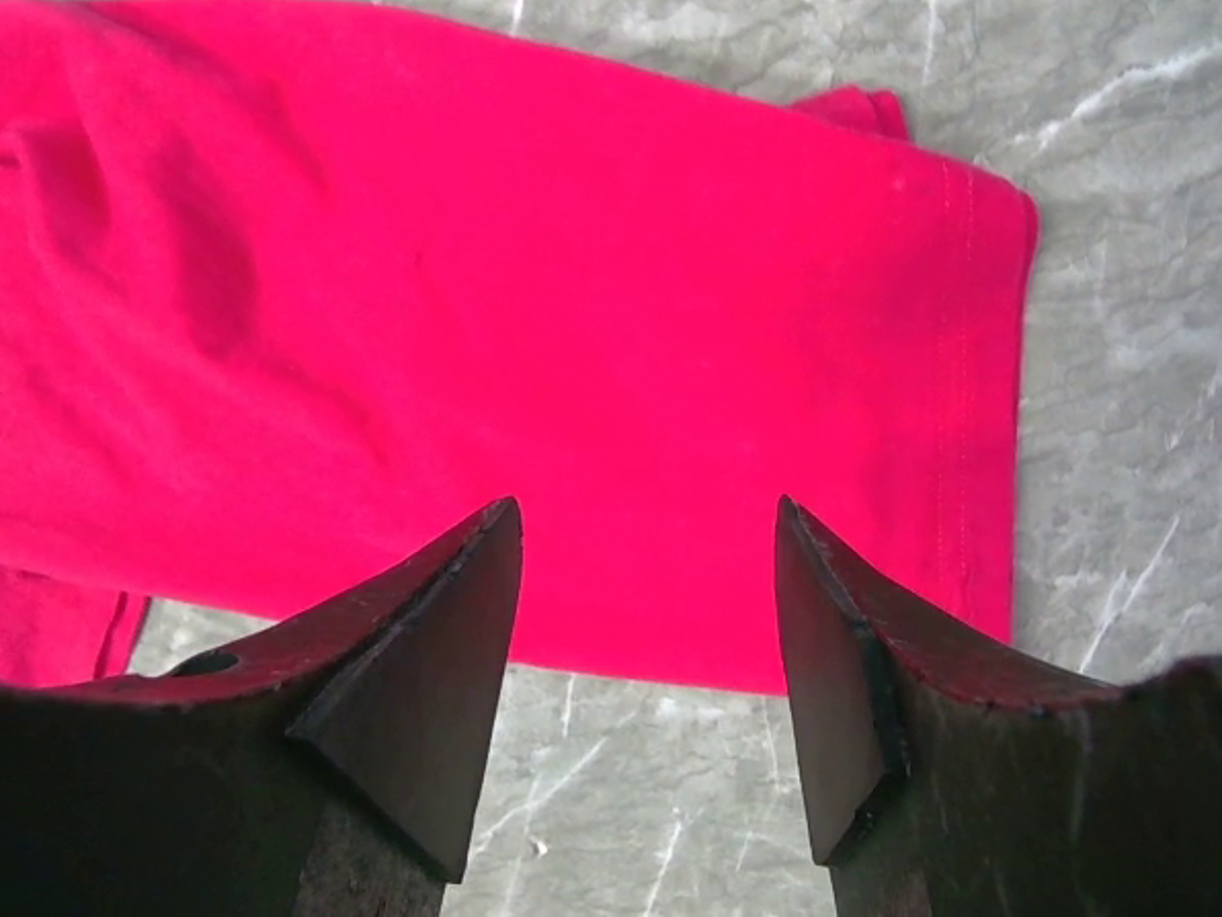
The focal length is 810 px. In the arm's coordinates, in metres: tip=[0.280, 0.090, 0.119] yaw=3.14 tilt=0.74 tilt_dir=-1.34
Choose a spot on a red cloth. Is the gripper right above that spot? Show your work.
Red cloth: pixel (357, 271)
Spot straight below the gripper: (730, 424)
Error right in the picture ~ -0.125 m
Error up in the picture ~ 0.048 m
Picture right, in the arm's axes = (cos(yaw), sin(yaw)) = (cos(3.14), sin(3.14)) = (-1.000, 0.002)
Picture up, in the arm's axes = (-sin(yaw), cos(yaw)) = (-0.002, -1.000)
Move = error right * picture right + error up * picture up = -0.125 * (-1.000, 0.002) + 0.048 * (-0.002, -1.000) = (0.125, -0.048) m
New position = tip + move = (0.280, 0.090) + (0.125, -0.048) = (0.405, 0.042) m
Length of the move = sqrt(0.125**2 + (-0.048)**2) = 0.134 m
Lined up (within 0.02 m)? 0.134 >= 0.02, so no
